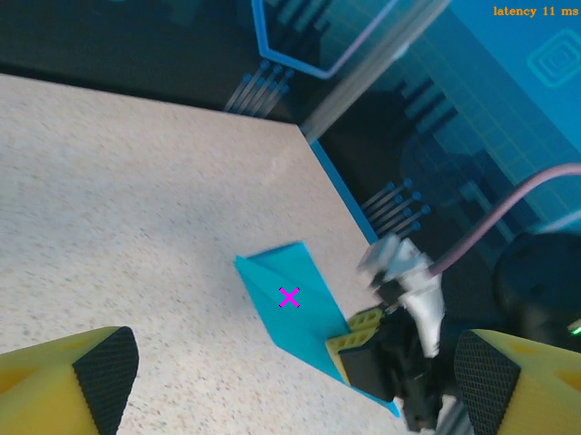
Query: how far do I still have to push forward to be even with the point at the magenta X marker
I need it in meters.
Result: Approximately 0.203 m
